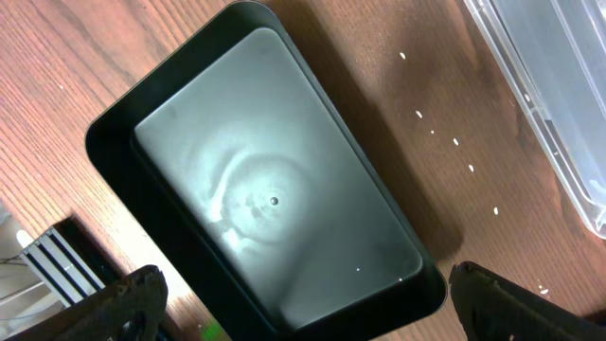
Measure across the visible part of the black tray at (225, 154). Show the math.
True size ≈ 18.6 cm
Edge pixels: (171, 261), (355, 143)
Size in pixels = √((355 - 171)² + (261 - 143)²) = 219 px
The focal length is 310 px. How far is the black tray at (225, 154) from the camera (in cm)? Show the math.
Distance = focal length × true size / size in pixels = 310 × 18.6 / 219 = 26.3 cm
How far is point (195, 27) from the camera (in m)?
0.25
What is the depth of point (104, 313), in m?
0.07
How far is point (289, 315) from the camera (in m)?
0.30
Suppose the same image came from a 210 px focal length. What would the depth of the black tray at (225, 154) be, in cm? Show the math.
Distance = focal length × true size / size in pixels = 210 × 18.6 / 219 = 17.8 cm
